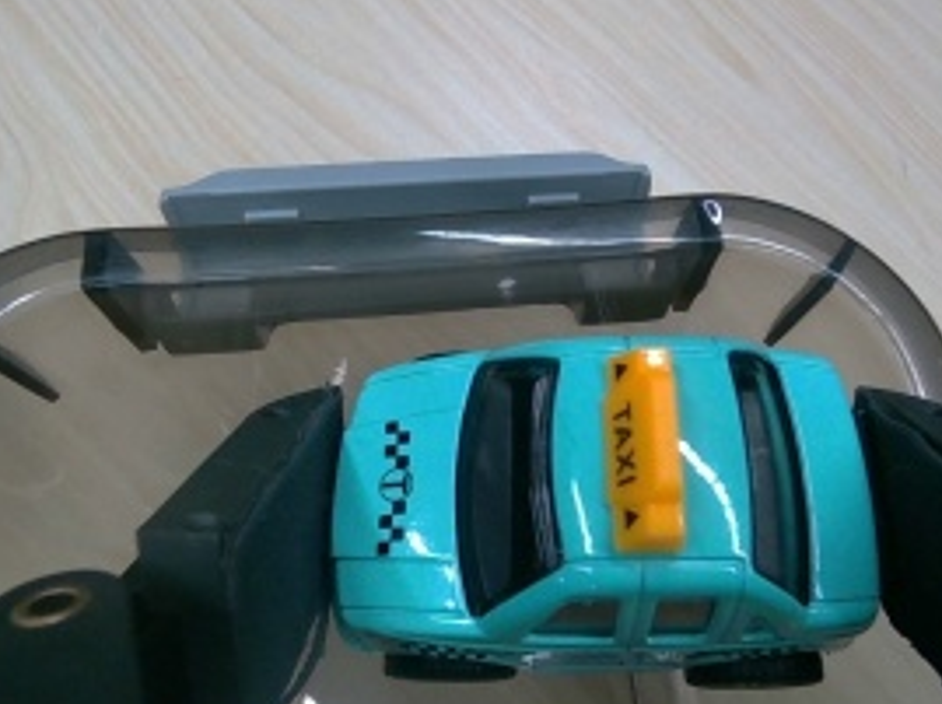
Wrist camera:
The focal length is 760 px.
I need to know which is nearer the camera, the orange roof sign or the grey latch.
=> orange roof sign
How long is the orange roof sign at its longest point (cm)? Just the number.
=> 2.0
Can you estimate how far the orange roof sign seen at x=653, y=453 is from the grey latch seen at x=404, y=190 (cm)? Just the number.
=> 8.4
